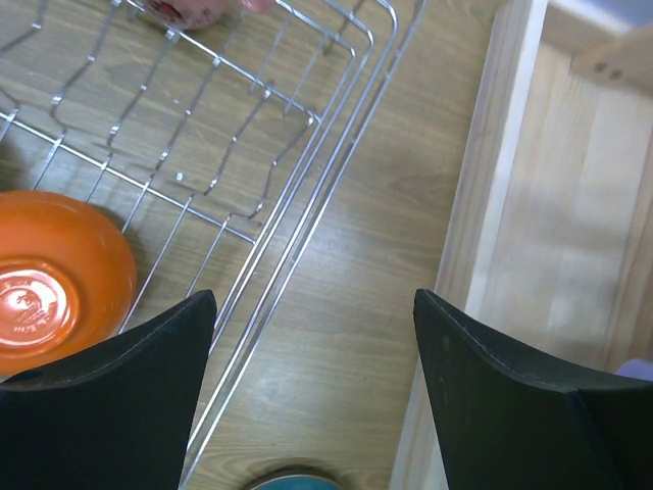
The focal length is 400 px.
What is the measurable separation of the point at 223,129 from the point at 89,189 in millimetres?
110

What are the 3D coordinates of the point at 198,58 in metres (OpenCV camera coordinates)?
(-0.102, -0.147, 0.310)

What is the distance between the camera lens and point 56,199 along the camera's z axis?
244mm

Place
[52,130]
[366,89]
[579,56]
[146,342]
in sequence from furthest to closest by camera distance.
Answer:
1. [579,56]
2. [366,89]
3. [52,130]
4. [146,342]

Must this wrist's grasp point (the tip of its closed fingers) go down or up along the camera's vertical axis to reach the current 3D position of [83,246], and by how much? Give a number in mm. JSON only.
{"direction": "up", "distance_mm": 20}

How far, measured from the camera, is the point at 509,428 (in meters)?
0.07

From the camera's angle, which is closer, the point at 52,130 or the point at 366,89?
the point at 52,130

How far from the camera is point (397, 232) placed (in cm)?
36.6

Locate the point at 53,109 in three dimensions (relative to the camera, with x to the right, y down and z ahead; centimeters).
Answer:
(-19.8, -9.9, 28.4)

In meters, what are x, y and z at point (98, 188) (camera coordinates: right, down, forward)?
(-0.172, -0.044, 0.296)

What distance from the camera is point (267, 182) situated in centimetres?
32.9

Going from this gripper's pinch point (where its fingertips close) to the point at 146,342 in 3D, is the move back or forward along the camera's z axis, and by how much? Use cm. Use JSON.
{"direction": "back", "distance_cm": 5.3}

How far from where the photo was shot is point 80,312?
0.727 ft

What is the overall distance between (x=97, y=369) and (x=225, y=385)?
268 mm

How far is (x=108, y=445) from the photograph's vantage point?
78mm

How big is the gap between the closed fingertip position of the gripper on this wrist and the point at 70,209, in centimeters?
18.3

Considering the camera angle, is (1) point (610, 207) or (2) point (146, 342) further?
(1) point (610, 207)

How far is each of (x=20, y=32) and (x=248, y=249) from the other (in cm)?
21.9

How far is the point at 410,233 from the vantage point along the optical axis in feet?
1.21

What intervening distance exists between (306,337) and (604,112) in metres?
0.39

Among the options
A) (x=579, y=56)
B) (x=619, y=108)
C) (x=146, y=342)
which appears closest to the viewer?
(x=146, y=342)

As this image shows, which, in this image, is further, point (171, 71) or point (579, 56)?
point (579, 56)

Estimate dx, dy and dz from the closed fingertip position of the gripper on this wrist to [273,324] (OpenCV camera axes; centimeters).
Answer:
(-4.1, 4.5, 19.0)

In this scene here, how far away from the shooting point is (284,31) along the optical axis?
326mm

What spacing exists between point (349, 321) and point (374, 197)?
11.2 centimetres

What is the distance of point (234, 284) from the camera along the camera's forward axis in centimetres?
32.8

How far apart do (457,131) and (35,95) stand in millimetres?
345
